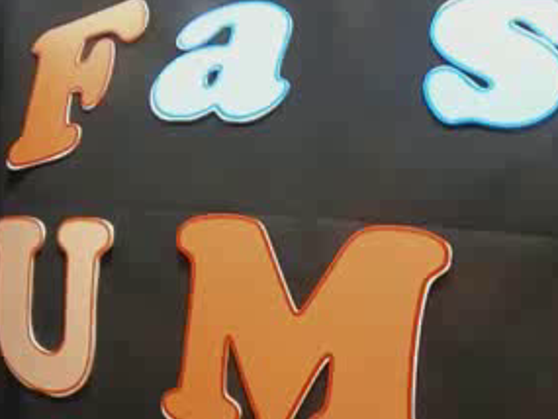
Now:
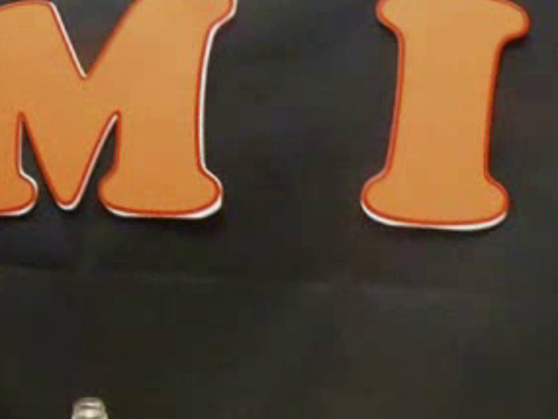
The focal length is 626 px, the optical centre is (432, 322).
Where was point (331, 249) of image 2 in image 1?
out of view
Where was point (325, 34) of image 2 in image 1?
[537, 289]
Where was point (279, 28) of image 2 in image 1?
[492, 279]
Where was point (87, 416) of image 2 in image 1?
out of view
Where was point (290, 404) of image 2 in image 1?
out of view
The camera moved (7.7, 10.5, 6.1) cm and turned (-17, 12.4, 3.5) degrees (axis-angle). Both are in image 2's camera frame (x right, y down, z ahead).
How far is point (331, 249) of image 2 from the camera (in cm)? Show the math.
In image 1: out of view, so can't triangulate
Depth ≈ 68.7 cm
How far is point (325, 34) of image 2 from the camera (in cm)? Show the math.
In image 1: (537, 289)
Lens distortion: too large to triangulate
Depth ≈ 61.8 cm
